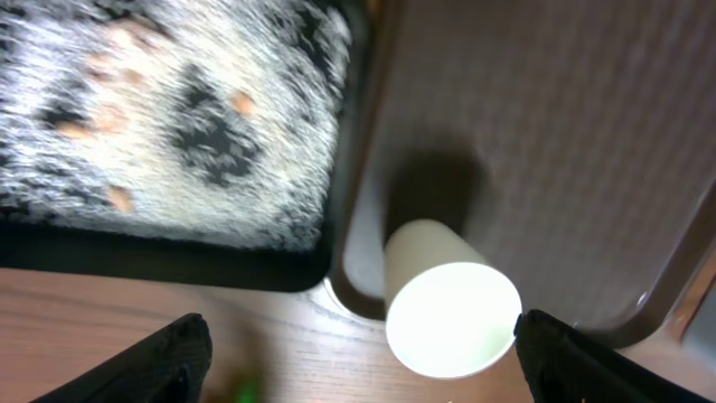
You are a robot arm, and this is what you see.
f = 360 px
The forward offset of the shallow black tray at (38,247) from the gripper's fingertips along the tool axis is 5.1 inches.
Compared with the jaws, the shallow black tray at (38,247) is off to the left.
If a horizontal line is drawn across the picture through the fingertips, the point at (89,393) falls below it.
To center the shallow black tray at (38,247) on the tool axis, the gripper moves 8.4 inches to the left and 2.4 inches down.
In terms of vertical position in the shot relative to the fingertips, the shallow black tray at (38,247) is further up.
